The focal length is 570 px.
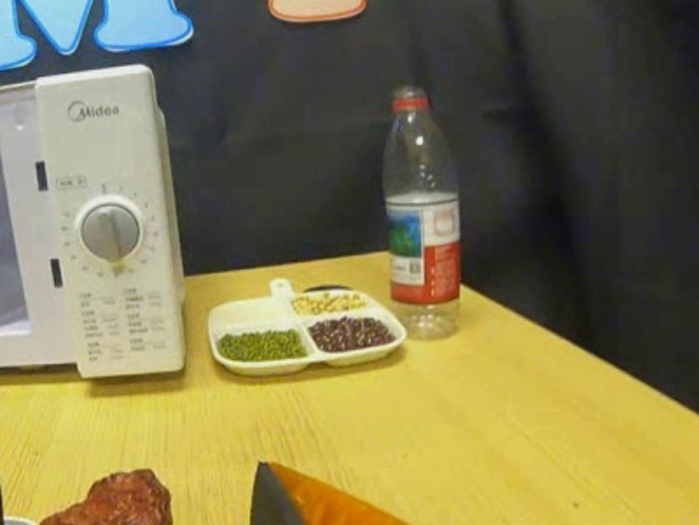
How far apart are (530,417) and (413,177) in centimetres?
22.6

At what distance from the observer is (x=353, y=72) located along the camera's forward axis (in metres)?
0.832

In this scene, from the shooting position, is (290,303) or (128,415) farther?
(290,303)

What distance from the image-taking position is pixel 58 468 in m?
0.256

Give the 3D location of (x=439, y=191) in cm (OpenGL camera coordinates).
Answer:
(7.4, 6.2, -44.9)

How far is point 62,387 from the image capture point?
35.5 cm

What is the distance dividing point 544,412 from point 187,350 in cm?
26.4

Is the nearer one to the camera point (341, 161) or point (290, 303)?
point (290, 303)

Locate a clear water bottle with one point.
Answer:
[422,212]

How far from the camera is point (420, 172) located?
0.445 meters

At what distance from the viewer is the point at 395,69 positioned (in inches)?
33.56

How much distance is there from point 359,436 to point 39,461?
0.175 metres

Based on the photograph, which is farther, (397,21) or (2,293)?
(397,21)

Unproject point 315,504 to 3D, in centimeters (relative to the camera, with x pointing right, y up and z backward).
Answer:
(-0.4, -6.5, -12.6)

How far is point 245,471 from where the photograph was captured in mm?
265

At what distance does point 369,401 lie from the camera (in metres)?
0.338

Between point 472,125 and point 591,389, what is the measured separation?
62.5 centimetres

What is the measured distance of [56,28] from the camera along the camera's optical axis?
684mm

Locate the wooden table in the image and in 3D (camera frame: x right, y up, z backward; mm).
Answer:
(570, 475), at (118, -113, -250)
